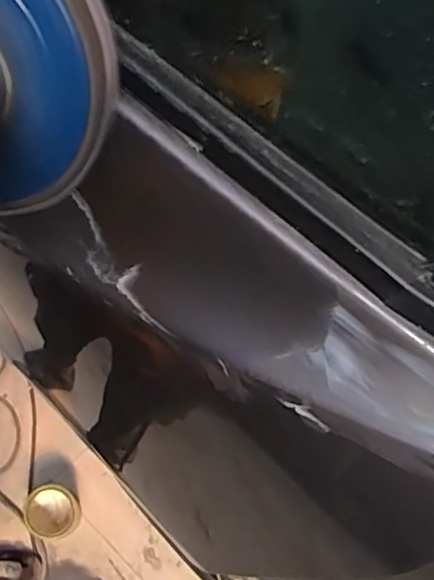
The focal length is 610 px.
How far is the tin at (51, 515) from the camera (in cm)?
132.7
